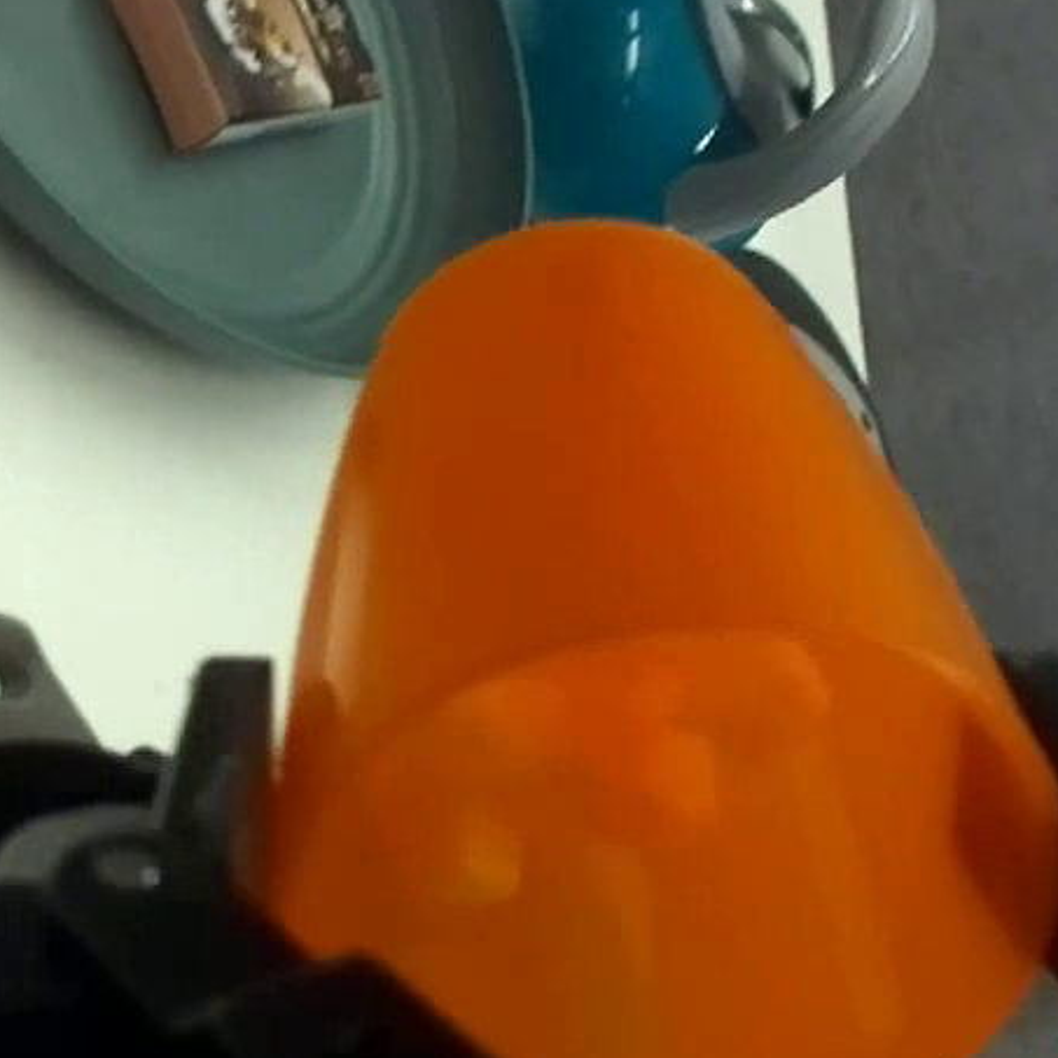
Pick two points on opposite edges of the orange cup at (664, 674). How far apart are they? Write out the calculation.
Real size ≈ 6.3 cm
Edge pixels: (298, 647), (1015, 701)
Size in the image = √((1015 - 298)² + (701 - 647)²) = 719 px
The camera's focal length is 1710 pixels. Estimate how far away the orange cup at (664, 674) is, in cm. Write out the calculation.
Depth = focal length × real size / size in the image = 1710 × 6.3 / 719 = 15.0 cm
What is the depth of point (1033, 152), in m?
1.218
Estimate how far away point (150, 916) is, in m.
0.114
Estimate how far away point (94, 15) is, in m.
0.409
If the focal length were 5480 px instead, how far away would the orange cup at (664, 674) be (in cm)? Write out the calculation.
Depth = focal length × real size / size in the image = 5480 × 6.3 / 719 = 48.0 cm
